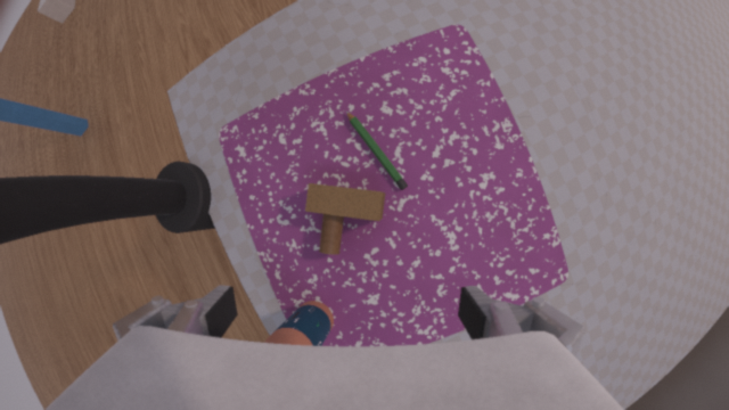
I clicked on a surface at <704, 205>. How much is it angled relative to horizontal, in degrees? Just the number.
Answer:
0
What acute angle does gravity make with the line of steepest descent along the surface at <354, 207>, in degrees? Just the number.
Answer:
90
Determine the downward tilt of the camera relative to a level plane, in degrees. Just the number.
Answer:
83
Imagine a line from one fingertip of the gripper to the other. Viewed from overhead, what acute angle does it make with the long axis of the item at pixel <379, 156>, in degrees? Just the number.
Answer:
54
